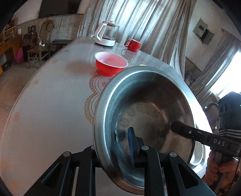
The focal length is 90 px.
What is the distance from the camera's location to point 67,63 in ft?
0.890

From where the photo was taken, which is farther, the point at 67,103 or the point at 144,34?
the point at 144,34

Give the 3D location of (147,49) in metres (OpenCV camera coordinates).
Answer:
(0.547, -1.106, 1.547)

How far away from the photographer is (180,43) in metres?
1.265

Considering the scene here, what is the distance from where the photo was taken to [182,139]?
5.27 inches

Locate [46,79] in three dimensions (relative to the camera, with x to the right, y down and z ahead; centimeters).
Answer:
(-21.2, -7.4, 19.7)

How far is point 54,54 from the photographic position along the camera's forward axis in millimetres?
284

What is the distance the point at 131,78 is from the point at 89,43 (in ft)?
1.736

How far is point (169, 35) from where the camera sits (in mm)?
1177

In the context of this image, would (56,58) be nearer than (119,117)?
No

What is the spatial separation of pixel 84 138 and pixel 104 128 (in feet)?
0.333

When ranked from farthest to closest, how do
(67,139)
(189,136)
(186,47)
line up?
1. (186,47)
2. (67,139)
3. (189,136)

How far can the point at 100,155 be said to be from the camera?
2.56 inches

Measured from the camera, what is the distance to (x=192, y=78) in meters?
1.946

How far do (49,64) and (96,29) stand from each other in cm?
162.7

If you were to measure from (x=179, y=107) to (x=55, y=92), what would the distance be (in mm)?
278

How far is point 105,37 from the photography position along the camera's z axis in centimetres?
44.9
